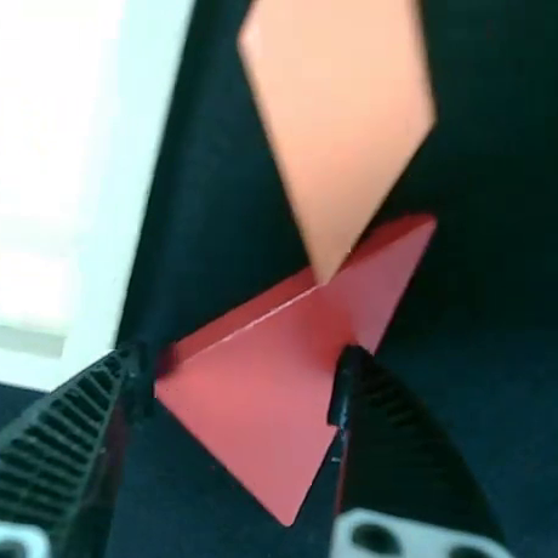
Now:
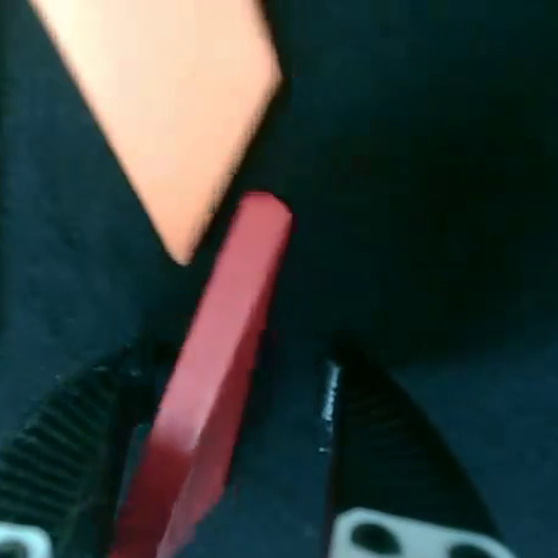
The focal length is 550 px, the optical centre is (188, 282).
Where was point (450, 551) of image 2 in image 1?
on the gripper
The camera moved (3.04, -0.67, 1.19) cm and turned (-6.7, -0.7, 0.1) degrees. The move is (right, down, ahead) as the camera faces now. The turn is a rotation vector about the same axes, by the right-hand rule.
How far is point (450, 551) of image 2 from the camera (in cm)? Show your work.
In image 1: it moves with the camera, so can't triangulate
Estimated depth ≈ 7.2 cm
